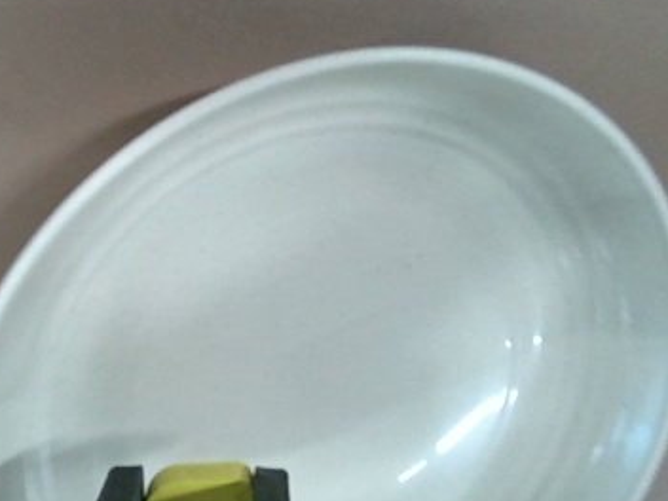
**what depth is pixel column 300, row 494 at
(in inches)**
8.2in

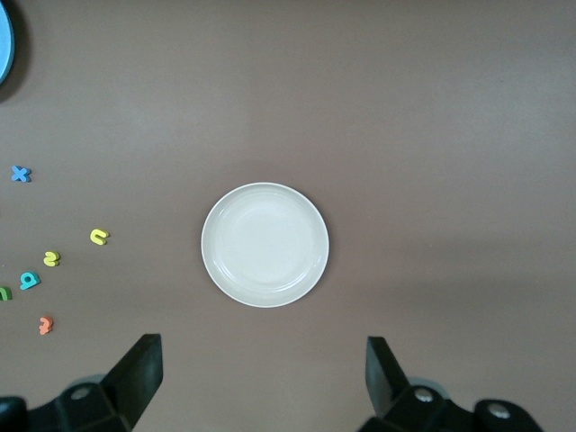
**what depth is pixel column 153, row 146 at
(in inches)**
21.6in

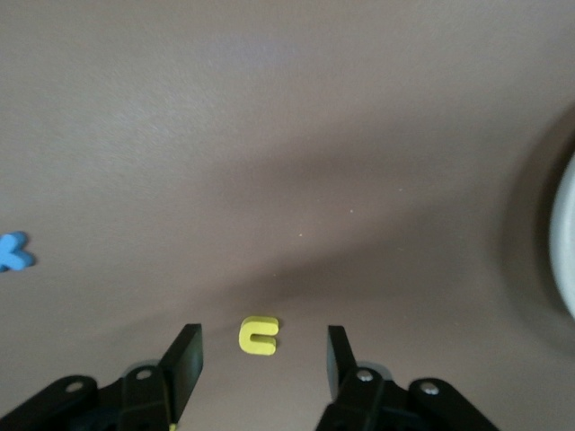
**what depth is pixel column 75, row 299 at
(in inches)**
8.5in

